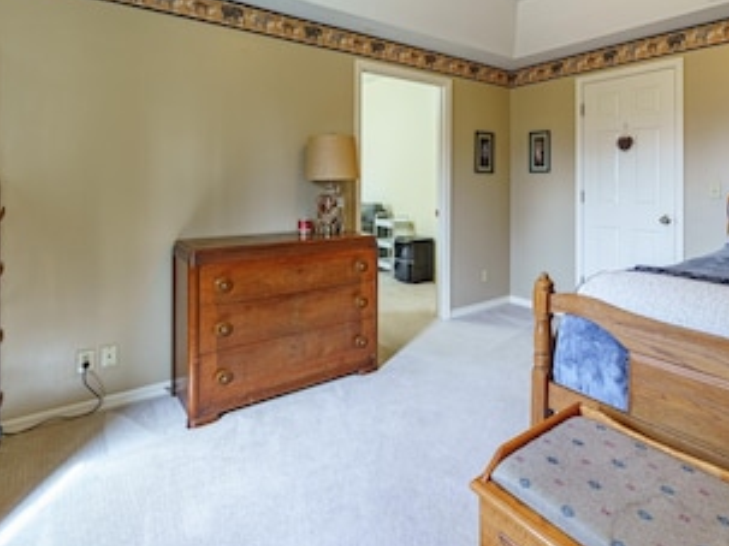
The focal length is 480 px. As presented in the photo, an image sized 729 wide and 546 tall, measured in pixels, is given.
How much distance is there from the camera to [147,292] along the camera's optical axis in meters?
2.99

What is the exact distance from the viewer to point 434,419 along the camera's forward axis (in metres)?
2.58

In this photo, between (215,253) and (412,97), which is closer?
(215,253)

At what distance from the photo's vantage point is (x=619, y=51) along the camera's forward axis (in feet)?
10.4

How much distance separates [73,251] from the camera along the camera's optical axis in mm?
2773

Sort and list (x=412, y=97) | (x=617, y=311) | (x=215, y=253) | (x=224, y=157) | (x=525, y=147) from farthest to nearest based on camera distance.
(x=412, y=97), (x=525, y=147), (x=224, y=157), (x=215, y=253), (x=617, y=311)

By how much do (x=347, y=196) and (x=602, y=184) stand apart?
2.03 meters

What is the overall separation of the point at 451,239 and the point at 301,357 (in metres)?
1.73

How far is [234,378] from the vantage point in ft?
9.05

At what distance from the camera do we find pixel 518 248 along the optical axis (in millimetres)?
4365

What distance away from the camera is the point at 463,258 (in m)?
4.16

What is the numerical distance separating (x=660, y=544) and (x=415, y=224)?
529cm

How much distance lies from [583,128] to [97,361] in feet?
11.8

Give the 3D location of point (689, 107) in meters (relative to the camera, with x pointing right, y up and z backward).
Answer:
(2.31, 1.17, -2.85)

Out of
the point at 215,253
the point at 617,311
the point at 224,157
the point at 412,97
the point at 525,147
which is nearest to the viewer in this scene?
the point at 617,311

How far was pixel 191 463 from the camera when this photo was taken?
7.92 feet

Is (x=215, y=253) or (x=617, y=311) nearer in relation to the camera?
(x=617, y=311)

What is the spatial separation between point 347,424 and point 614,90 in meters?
3.03

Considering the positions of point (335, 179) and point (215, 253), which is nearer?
point (215, 253)

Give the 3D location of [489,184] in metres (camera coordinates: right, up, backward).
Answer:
(1.20, 0.86, -4.19)

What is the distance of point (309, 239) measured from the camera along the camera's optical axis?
2898 millimetres

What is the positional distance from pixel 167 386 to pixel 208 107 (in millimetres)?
1613

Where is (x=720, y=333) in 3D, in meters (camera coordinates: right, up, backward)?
(1.06, -0.17, -1.29)
